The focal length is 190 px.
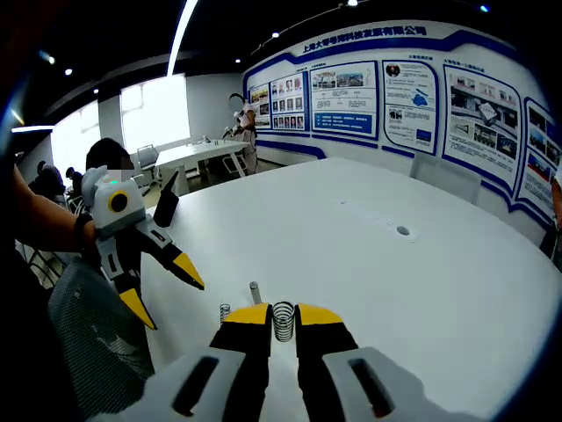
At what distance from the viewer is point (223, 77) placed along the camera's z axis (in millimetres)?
3573

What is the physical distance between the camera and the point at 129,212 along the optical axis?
16.9cm

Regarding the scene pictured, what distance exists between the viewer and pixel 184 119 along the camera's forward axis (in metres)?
3.509

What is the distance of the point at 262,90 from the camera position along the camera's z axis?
3425mm

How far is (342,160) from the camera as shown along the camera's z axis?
1.094 m

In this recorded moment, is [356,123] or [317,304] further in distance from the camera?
[356,123]

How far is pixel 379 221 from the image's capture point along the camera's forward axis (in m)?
0.462

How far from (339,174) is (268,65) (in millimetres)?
3697

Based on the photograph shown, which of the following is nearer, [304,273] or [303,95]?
[304,273]

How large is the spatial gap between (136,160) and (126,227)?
4.590 meters

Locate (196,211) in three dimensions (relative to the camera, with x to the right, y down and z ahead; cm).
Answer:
(-29.3, -1.8, 56.5)

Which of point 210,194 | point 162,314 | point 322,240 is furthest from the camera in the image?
point 210,194

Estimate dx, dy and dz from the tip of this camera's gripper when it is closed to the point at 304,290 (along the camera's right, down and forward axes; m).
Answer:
(0.029, 0.061, 0.166)

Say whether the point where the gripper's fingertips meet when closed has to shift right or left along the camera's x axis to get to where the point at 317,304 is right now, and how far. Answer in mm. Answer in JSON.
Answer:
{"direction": "right", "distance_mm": 48}

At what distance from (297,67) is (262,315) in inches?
138.01

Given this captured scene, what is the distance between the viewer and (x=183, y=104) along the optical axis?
3.323 meters

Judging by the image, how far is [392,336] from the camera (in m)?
0.194

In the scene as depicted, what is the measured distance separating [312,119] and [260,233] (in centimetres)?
280.5

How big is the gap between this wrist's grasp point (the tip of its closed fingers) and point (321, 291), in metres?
0.184

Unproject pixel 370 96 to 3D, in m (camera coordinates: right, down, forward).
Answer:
(1.048, -1.479, 1.741)

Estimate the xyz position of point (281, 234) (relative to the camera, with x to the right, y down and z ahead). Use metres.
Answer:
(-0.008, 0.041, 0.437)

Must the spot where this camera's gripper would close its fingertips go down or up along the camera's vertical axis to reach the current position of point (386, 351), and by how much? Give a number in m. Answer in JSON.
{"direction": "down", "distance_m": 0.124}

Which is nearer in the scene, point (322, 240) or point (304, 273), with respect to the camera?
point (304, 273)

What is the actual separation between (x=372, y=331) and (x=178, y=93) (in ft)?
16.364

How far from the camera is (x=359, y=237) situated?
409 mm

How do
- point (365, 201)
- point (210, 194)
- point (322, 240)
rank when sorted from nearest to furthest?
1. point (322, 240)
2. point (365, 201)
3. point (210, 194)

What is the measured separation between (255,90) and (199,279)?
4.644m
